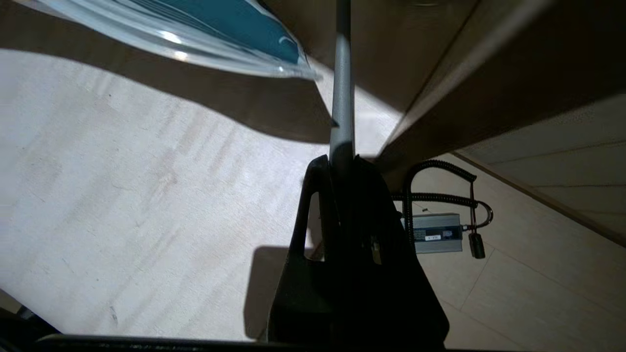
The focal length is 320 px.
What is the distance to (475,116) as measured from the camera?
77mm

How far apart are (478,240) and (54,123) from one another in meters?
0.928

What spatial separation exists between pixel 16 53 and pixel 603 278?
4.004 ft

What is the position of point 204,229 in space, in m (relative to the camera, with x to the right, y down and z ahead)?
(-0.058, 0.028, 0.164)

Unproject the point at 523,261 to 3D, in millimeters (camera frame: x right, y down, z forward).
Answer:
(578, 240, 871)

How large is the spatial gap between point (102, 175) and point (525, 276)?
1026 mm

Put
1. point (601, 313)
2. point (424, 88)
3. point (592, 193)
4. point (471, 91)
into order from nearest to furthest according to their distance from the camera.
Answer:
1. point (471, 91)
2. point (424, 88)
3. point (592, 193)
4. point (601, 313)

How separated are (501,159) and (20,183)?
0.863 meters

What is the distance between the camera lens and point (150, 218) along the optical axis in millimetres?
166

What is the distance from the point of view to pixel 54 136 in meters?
0.171

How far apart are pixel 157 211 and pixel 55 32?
11.6cm

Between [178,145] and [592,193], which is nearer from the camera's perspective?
[178,145]

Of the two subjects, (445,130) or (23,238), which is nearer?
(445,130)

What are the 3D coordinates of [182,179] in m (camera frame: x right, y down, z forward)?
(-0.070, 0.002, 0.166)

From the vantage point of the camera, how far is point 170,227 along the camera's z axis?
0.165 metres

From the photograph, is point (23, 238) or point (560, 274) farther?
point (560, 274)

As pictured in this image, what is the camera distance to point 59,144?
0.170m

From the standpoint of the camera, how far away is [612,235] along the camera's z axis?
0.840 metres

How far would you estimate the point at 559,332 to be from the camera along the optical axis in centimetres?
85.7

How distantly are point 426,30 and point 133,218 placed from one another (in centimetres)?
18.3

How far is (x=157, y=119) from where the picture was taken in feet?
0.553

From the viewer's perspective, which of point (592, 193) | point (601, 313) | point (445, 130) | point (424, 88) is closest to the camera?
point (445, 130)

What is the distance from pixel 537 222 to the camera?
2.863ft
